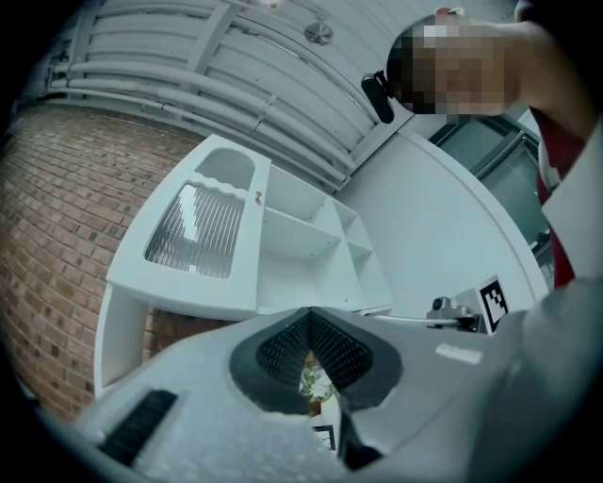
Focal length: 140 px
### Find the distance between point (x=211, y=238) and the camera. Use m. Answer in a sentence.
Point (x=211, y=238) lies at roughly 0.300 metres from the camera.

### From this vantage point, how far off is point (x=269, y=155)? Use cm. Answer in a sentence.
Seen from the camera, point (x=269, y=155) lies at a depth of 117.2 centimetres.

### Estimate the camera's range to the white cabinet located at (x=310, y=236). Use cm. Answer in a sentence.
From where the picture was taken, the white cabinet located at (x=310, y=236) is about 61.5 centimetres away.

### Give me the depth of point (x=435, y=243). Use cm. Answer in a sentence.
In this image, the depth of point (x=435, y=243) is roughly 77.6 centimetres.

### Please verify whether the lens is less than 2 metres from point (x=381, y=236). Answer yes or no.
Yes

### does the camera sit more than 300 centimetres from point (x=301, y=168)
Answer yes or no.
No

